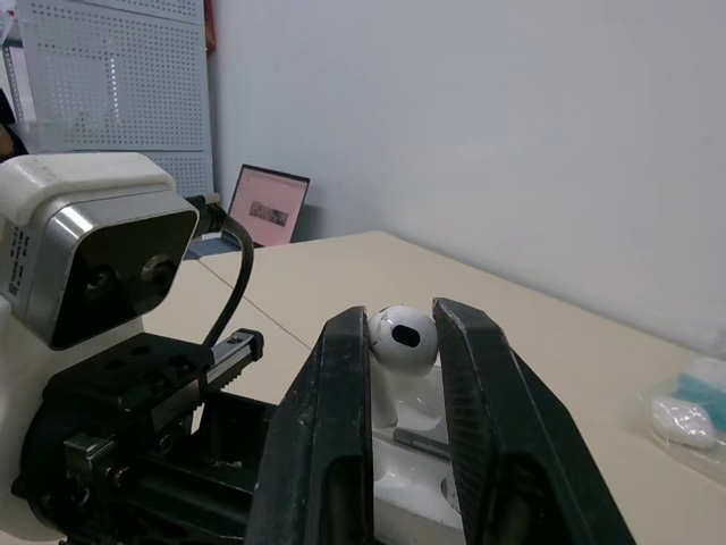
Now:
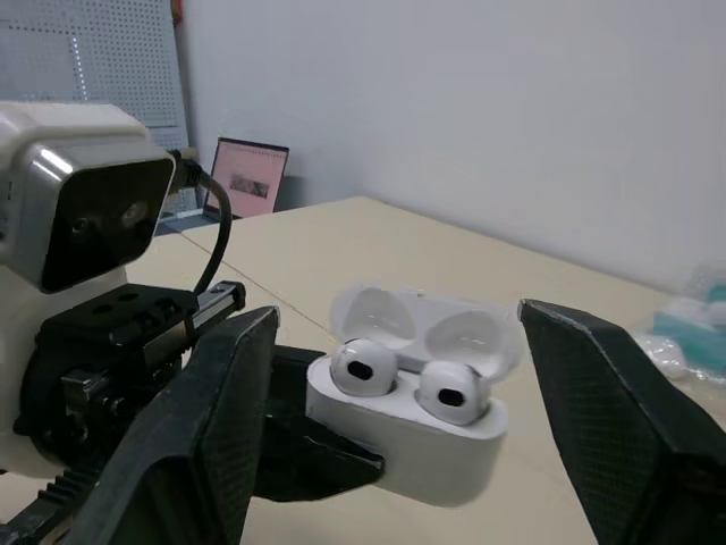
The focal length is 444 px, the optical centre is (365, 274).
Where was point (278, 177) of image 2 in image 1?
[298, 206]
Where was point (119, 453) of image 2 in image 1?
on the gripper
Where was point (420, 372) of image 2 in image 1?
moved
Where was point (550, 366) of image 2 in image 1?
on the gripper
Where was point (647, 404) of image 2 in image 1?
on the gripper
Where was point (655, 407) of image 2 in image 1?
on the gripper
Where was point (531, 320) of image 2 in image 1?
on the gripper
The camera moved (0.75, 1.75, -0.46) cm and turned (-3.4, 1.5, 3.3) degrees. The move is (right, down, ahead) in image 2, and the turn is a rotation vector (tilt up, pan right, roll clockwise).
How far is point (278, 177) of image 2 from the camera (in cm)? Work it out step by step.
Match in image 1: (298, 206)
Lens distortion: small
Without the rotation = (298, 206) rotated by (3.4, -1.5, -3.3) degrees = (281, 183)
Parallax in y = 183 − 177 = 6 px, too small to triangulate
Estimated depth ≈ 106.5 cm
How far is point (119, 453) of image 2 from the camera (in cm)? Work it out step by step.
Match in image 1: it moves with the camera, so can't triangulate
Estimated depth ≈ 6.1 cm
